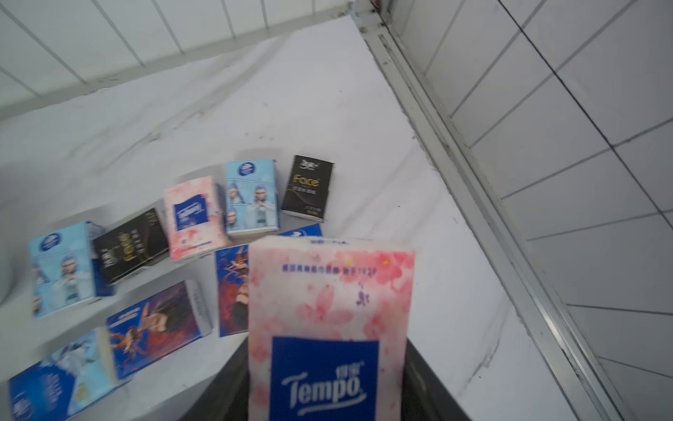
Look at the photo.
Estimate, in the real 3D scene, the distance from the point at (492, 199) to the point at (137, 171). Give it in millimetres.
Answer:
~447 millimetres
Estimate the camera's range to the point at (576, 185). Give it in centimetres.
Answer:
~26.6 centimetres
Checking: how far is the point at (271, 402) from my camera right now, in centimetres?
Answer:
~6.8 centimetres
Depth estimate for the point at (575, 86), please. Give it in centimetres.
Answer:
~23.9 centimetres
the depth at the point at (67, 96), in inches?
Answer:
~11.5 inches
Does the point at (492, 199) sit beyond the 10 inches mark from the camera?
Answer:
yes
